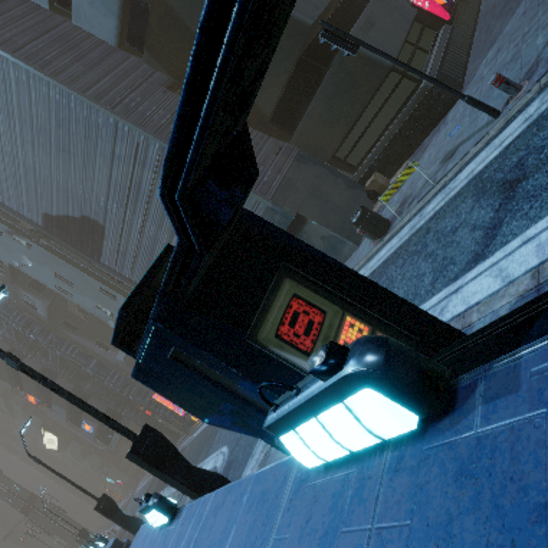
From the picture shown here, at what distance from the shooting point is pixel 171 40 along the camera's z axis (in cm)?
1443

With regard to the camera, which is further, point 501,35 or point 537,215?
point 501,35

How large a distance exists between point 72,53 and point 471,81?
40.5 feet

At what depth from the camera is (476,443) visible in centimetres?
184

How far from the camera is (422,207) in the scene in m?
11.2

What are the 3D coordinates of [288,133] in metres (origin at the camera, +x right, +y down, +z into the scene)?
(0.43, -5.00, 16.11)

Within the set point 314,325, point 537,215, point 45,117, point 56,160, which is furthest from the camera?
point 56,160

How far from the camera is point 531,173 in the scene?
727cm

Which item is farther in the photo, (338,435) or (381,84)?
(381,84)

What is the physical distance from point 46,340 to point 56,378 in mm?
5680

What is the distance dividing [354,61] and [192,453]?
20.5 m

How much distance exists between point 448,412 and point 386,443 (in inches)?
17.6

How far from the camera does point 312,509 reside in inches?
109

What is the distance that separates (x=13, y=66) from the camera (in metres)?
13.6

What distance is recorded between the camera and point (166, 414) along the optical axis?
102ft

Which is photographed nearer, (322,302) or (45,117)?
(322,302)

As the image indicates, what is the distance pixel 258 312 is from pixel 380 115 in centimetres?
1198

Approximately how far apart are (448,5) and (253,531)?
720 inches

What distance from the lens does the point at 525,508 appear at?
1.51 meters

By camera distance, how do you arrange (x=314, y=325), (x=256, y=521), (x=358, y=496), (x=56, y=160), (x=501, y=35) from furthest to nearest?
1. (x=56, y=160)
2. (x=501, y=35)
3. (x=314, y=325)
4. (x=256, y=521)
5. (x=358, y=496)

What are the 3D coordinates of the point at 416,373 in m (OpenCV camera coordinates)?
(0.58, 0.40, 2.07)

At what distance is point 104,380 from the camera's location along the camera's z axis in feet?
103

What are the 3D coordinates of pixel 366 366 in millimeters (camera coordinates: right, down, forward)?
(370, 378, 2054)
